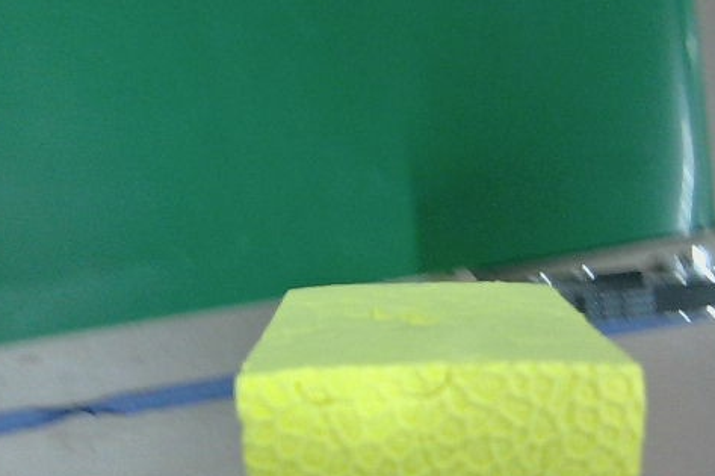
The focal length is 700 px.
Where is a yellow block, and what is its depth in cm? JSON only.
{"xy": [452, 419], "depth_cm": 11.4}
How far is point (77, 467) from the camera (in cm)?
29.4
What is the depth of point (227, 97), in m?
0.211
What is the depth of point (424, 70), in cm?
21.2
